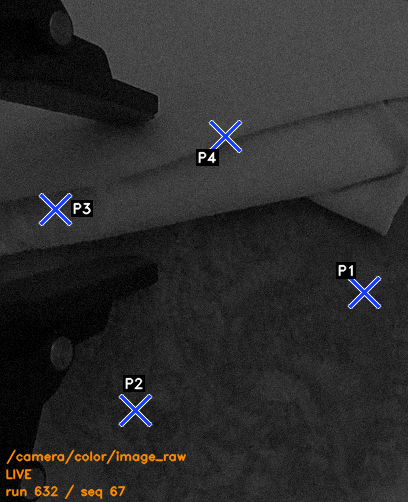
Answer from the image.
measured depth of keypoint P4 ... 13.3 cm.
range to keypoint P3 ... 12.5 cm.
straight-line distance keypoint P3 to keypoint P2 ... 6.0 cm.
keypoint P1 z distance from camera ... 11.7 cm.
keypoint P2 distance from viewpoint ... 10.2 cm.
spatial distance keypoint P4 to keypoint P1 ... 6.2 cm.
